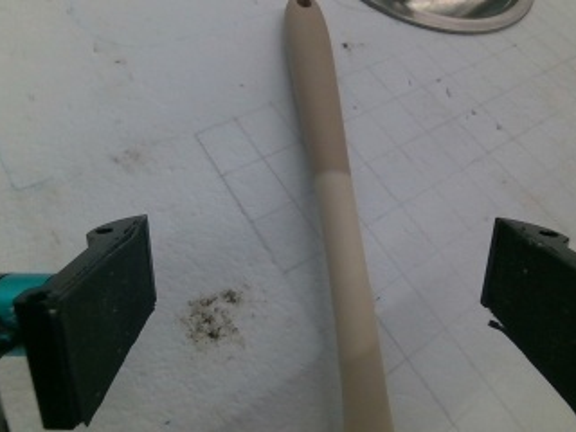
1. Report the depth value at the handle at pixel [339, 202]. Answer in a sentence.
In this image, the depth of the handle at pixel [339, 202] is roughly 156 mm.
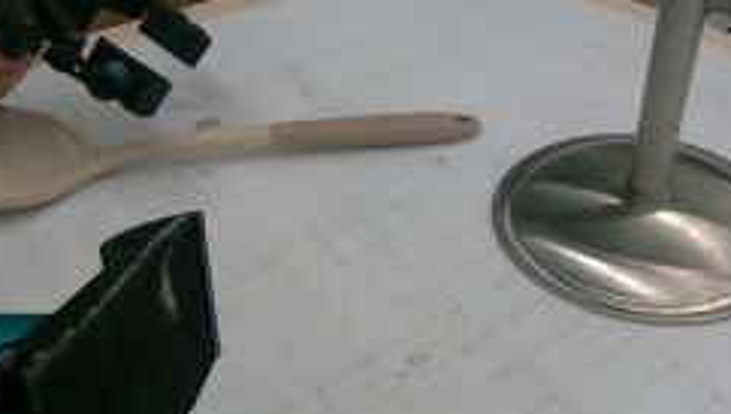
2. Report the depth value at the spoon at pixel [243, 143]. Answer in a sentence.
In this image, the depth of the spoon at pixel [243, 143] is roughly 395 mm.
